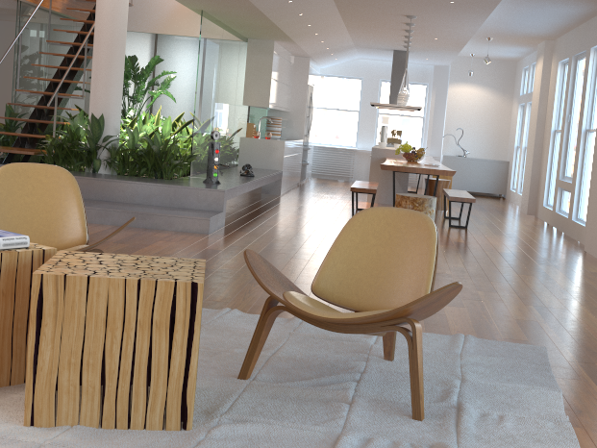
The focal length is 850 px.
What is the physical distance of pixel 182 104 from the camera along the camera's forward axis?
13478mm

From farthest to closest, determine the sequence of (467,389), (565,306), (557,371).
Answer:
(565,306) → (557,371) → (467,389)

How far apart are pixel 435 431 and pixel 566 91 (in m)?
9.19

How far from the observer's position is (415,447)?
2.95 metres

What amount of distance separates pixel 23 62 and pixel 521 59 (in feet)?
30.3

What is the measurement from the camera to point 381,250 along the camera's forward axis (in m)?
3.84

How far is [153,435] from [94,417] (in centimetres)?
21

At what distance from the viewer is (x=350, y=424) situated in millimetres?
3114

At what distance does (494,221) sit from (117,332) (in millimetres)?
9198

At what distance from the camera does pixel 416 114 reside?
17.6 meters

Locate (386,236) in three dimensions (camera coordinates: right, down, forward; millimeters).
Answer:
(403, 59, 3868)

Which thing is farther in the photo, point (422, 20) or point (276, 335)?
point (422, 20)

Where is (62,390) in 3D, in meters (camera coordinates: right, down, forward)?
(-0.78, 0.55, 2.92)

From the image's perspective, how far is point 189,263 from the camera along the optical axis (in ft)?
10.8

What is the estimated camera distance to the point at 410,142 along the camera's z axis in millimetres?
17611

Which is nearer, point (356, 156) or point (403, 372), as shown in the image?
point (403, 372)

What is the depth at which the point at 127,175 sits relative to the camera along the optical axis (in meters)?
9.63

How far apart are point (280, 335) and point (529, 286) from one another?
280 centimetres

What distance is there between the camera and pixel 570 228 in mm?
10384

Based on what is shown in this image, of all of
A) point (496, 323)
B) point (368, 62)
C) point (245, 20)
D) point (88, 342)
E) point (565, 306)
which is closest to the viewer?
point (88, 342)

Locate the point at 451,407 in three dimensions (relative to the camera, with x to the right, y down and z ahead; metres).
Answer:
(0.61, 0.73, 3.38)

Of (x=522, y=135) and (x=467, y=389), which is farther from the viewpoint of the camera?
(x=522, y=135)

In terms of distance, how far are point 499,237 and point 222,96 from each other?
13.5 feet
